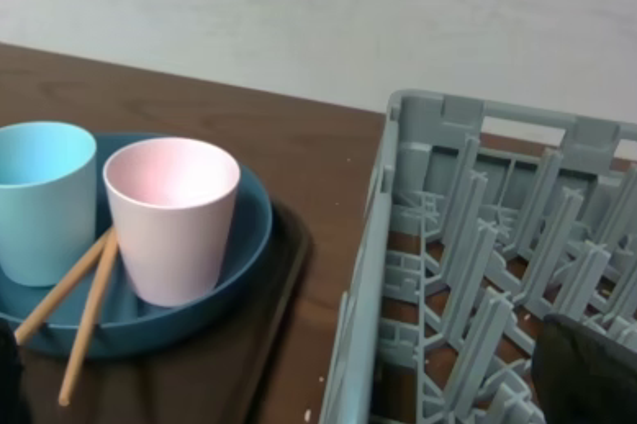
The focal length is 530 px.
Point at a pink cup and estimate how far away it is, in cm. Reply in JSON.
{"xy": [172, 174], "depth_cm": 32.8}
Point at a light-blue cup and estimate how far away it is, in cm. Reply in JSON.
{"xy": [27, 166], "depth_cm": 33.2}
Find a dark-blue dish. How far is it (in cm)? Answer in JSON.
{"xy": [140, 326], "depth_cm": 26.6}
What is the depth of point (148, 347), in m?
0.284
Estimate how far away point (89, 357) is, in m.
0.281
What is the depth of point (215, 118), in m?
0.562
